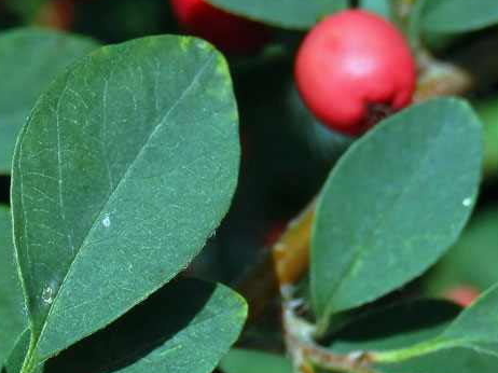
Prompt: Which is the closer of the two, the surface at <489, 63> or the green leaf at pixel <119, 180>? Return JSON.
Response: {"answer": "green leaf at pixel <119, 180>"}

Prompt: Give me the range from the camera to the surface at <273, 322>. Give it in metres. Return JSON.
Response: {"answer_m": 0.119}

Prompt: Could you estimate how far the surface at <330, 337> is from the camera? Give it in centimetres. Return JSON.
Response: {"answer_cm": 11.6}

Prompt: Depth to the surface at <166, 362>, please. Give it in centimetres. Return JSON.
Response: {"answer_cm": 9.8}

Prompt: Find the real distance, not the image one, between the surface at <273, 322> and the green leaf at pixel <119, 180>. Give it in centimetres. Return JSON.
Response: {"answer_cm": 2.7}

